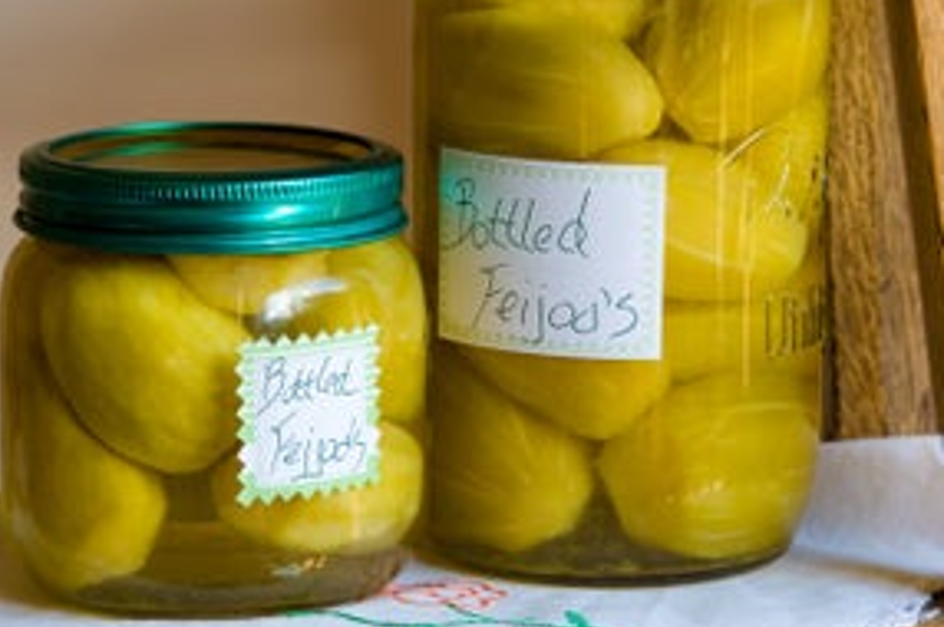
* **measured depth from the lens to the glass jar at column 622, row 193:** 1044 mm
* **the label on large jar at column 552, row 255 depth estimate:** 1050 mm
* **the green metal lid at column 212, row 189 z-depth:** 1019 mm
